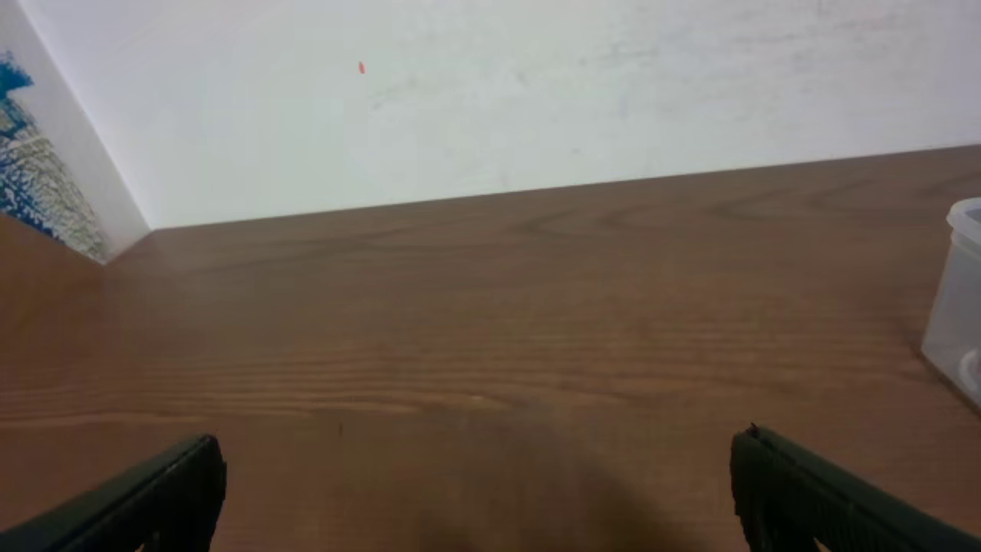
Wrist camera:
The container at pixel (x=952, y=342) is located 13 inches from the end effector's fingertips.
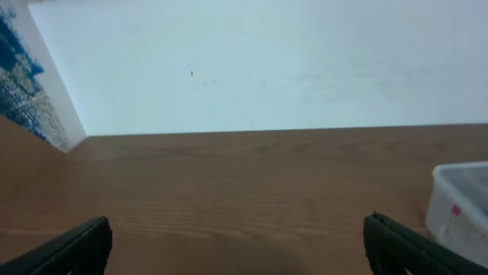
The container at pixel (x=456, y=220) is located 13 inches from the end effector's fingertips.
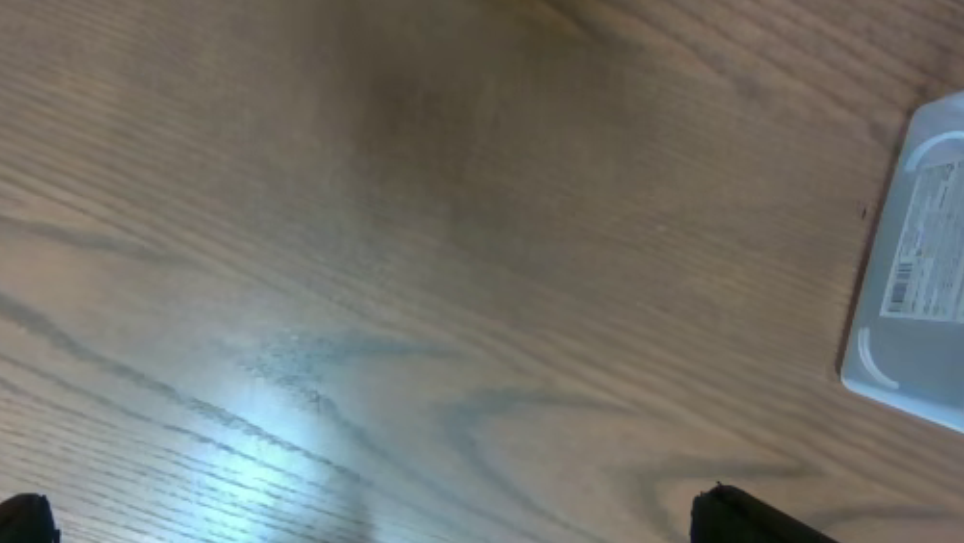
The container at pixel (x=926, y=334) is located 12 inches from the end effector's fingertips.
